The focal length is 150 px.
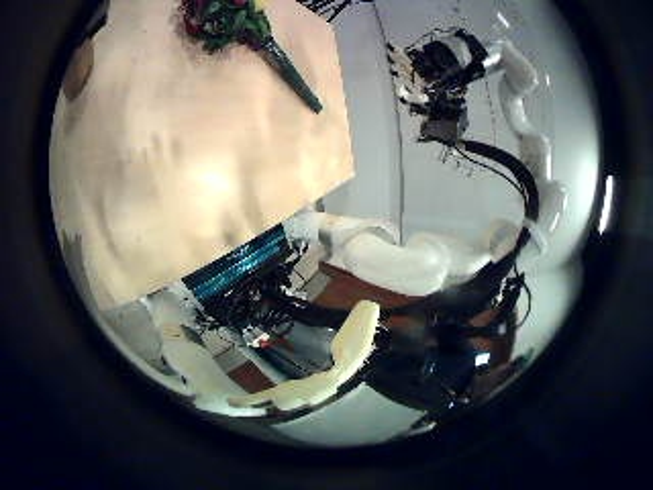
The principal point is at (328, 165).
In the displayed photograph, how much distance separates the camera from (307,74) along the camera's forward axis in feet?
1.57

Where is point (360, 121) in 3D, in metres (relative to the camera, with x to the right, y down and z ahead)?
(0.239, -0.336, 1.144)

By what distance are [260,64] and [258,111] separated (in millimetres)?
130

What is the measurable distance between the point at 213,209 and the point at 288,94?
353mm

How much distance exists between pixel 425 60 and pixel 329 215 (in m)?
0.45

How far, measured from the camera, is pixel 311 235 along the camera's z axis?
1.373ft

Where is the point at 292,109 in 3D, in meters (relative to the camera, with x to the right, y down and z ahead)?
(-0.106, -0.165, 0.433)

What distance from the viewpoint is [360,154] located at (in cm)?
120.1

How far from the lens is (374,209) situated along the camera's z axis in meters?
1.25

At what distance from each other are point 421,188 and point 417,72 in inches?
38.71

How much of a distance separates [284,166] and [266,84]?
0.22 m

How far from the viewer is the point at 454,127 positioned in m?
0.20

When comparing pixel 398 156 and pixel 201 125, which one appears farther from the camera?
pixel 398 156

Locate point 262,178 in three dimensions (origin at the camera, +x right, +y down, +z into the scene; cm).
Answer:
(-16.1, 3.2, 35.5)

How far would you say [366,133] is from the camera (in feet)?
3.75

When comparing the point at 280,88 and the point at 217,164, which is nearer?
the point at 217,164

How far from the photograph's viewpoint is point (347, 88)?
3.730 feet

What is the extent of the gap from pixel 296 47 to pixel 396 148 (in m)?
0.90

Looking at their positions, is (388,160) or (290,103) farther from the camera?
(388,160)

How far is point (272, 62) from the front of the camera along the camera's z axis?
0.36 metres

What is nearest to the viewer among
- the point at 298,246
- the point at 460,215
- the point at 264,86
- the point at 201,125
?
the point at 201,125

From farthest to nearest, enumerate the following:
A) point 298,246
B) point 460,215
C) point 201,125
point 460,215
point 298,246
point 201,125

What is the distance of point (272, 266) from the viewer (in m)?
0.41
